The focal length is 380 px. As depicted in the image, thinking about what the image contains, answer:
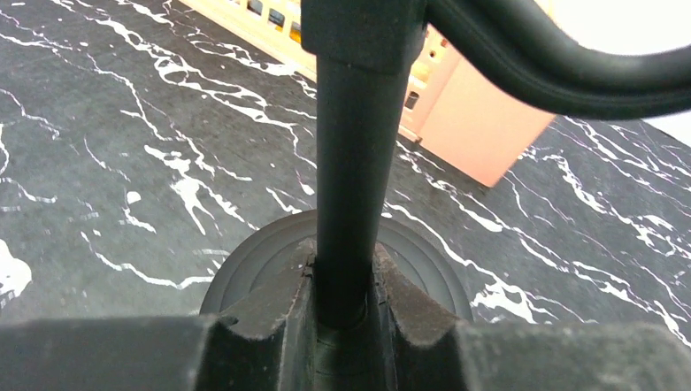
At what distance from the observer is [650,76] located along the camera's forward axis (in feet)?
0.18

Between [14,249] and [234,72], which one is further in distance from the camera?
[234,72]

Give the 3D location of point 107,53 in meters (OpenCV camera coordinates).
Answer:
(-0.155, -0.093, 0.251)

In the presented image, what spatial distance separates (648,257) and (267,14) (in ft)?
1.14

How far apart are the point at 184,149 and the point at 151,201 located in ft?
0.13

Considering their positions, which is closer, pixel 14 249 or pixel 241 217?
pixel 14 249

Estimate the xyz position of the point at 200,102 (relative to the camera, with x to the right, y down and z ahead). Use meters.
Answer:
(-0.093, -0.060, 0.247)

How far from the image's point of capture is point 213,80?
266 mm

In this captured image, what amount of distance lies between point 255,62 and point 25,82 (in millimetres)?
142

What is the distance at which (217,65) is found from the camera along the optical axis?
0.913 feet

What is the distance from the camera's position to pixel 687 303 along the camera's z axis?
267mm

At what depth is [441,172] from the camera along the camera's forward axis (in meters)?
0.28

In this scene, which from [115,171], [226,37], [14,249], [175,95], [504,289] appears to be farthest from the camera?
[226,37]

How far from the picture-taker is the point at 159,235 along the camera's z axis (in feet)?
0.59

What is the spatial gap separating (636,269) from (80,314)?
0.34 meters

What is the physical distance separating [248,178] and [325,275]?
12.8 centimetres

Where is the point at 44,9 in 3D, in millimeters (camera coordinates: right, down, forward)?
(-203, -126, 260)

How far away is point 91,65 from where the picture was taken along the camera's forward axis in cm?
23.9

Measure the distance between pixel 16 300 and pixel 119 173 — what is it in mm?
72

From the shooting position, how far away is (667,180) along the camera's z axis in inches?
15.31

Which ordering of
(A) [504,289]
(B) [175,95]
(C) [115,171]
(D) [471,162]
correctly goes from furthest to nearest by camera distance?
1. (D) [471,162]
2. (B) [175,95]
3. (A) [504,289]
4. (C) [115,171]

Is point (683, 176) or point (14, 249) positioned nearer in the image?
point (14, 249)

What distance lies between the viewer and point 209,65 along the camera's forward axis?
0.28 metres
